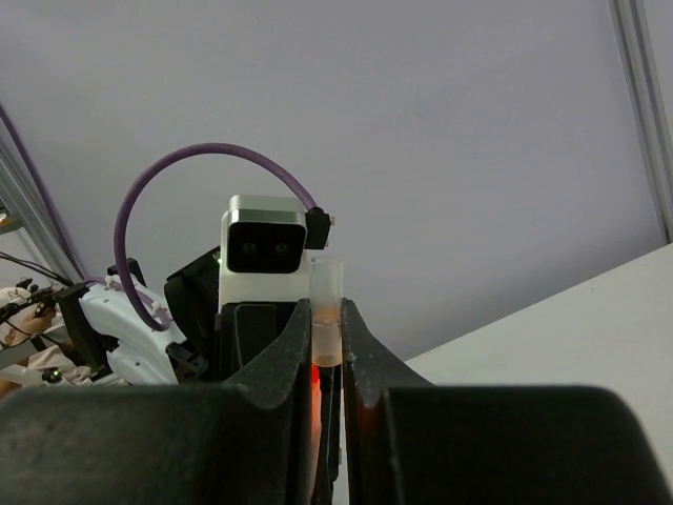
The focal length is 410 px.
Identify whichever of point (49,402) and point (209,99) lies farther from the camera. point (209,99)
Distance between point (256,80) and point (375,384) please
In inches, please. Leave out the unit. 26.3
Depth estimate for point (375,384), please. In inches, please. Leave out the unit. 3.0
Of the two, point (247,243) and point (256,80), which is closest to the camera? point (247,243)
More than 50 inches between the camera and point (18,88)? No.
What depth does the camera see point (562,221) at (inches)? Leave out the unit. 29.6
Say how far point (49,402) is from point (562,221). In inches, please. Leave out the unit. 33.4
